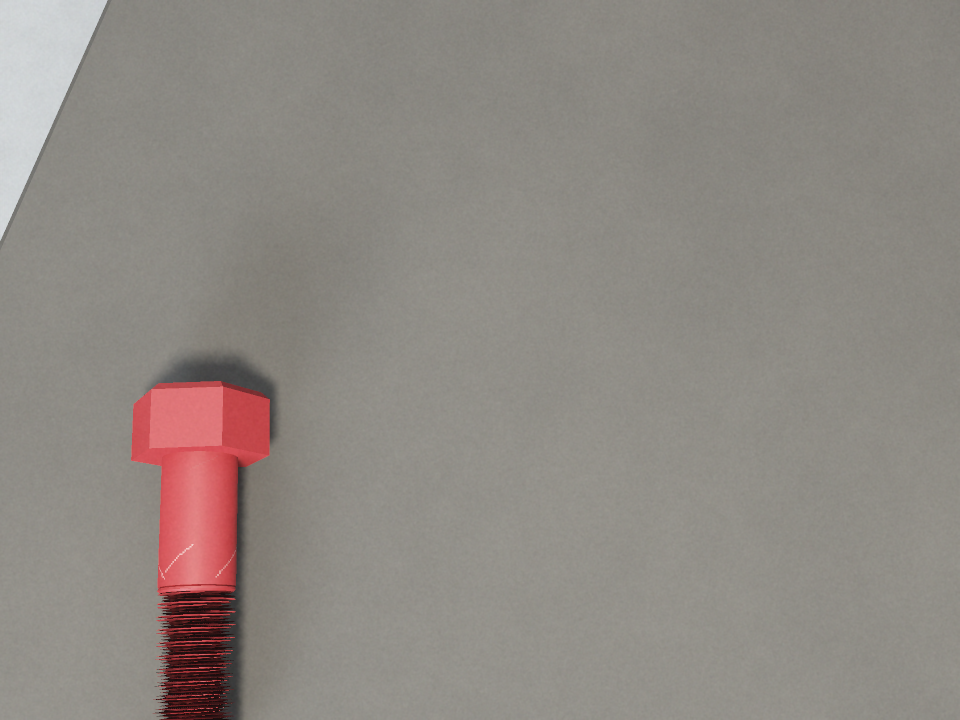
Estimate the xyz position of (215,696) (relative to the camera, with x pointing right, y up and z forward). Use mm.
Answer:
(-52, -66, 224)

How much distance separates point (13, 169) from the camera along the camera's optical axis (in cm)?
79.0

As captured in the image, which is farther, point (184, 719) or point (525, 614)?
point (525, 614)

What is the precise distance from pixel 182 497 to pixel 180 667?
0.033 metres

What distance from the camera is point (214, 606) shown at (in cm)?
22.9

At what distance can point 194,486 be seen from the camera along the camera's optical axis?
0.752 ft

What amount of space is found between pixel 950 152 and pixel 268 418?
0.171 m

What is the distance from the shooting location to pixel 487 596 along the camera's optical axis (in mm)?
244

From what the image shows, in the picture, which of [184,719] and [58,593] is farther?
[58,593]

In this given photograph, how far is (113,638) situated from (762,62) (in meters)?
0.199

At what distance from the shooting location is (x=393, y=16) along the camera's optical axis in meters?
0.280

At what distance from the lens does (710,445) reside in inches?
9.94

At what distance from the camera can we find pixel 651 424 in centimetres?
25.4

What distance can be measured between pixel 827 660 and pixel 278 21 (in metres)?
0.195

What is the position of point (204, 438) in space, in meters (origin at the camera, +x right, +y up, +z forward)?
(-0.055, -0.016, 0.227)

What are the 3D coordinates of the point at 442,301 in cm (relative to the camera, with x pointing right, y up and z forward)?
(-0.9, 1.3, 26.1)

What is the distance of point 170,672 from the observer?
222mm

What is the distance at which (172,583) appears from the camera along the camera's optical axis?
225mm

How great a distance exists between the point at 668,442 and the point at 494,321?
0.156 ft
